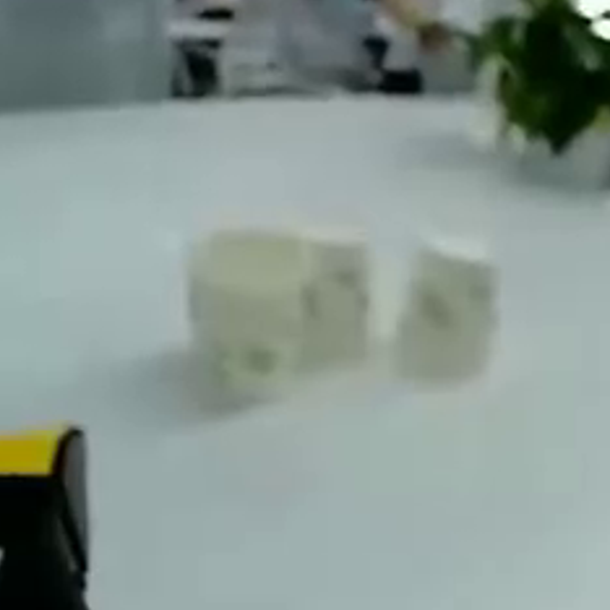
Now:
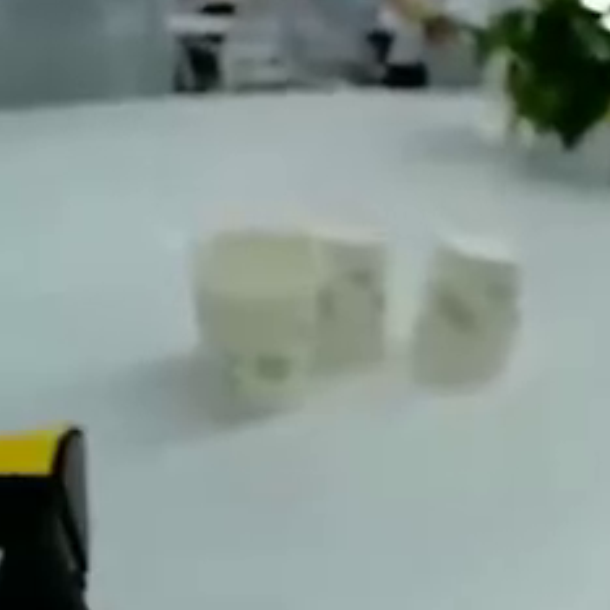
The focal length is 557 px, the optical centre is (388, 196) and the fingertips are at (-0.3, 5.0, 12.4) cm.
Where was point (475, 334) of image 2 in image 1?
[452, 332]
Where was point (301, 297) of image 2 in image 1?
[287, 294]
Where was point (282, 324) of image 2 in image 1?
[269, 320]
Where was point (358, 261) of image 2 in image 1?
[343, 262]
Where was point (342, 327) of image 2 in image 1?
[327, 324]
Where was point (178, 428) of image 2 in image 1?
[173, 420]
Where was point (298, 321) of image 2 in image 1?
[284, 318]
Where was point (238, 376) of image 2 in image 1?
[227, 369]
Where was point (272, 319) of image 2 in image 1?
[259, 315]
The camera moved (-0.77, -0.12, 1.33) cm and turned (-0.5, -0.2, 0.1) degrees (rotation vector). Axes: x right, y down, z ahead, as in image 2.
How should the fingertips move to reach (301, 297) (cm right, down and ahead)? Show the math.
Match in image 1: (287, 294)
Lens distortion: small
With the camera's turn undone = (287, 294) rotated by (0.5, 0.2, -0.1) degrees = (289, 289)
Shift in x = 289 - 301 = -12 px
Pixels from centre = 289 - 388 = -99 px
Depth = (focal length * move right - pixels from centre * move ahead) / shift = (557 * (-0.77) - (-99) * 1.33) / (-12) = (-428.89 - (-131.67)) / (-12) = -297.22 / (-12) = 24.8 cm
Right of the camera = (x - centre x) * depth / focal length = (301 - 388) * 24.8 / 557 = -3.9 cm
Down from the camera = (y - centre y) * depth / focal length = (297 - 196) * 24.8 / 557 = 4.5 cm
Offset = (right, down, depth) - fingertips = (-3.9, 4.5, 24.8) - (-0.3, 5.0, 12.4) = (-3.6, -0.5, 12.4) cm
Between the fingers? no
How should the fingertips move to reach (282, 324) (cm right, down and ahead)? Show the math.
Match in image 1: (269, 320)
Lens distortion: too large to triangulate
Depth by eye ~ 24.9 cm
Right of the camera ~ -4.9 cm
Down from the camera ~ 5.9 cm
Offset = (right, down, depth) - fingertips = (-4.9, 5.9, 24.9) - (-0.3, 5.0, 12.4) = (-4.6, 0.9, 12.5) cm
Between the fingers? no
